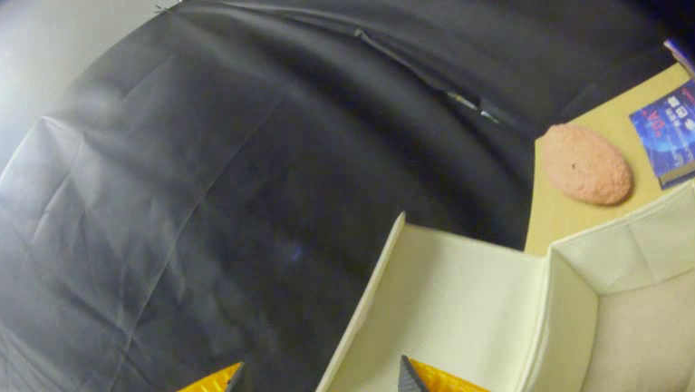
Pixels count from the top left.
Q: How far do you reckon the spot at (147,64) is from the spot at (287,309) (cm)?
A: 78.1 centimetres
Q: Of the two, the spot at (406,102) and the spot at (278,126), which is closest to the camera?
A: The spot at (278,126)
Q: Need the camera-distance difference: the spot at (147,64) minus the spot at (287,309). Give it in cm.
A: 10.6 centimetres
